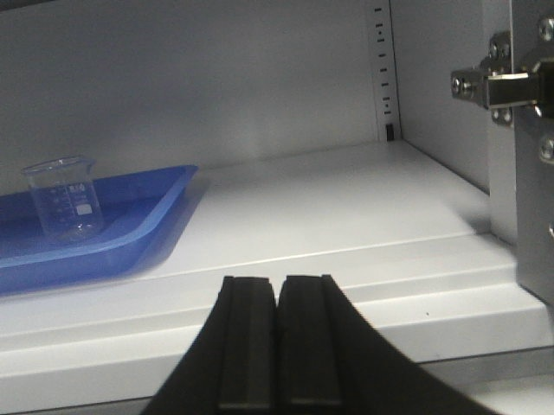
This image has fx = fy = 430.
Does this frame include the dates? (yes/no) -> no
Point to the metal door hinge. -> column 498, row 82
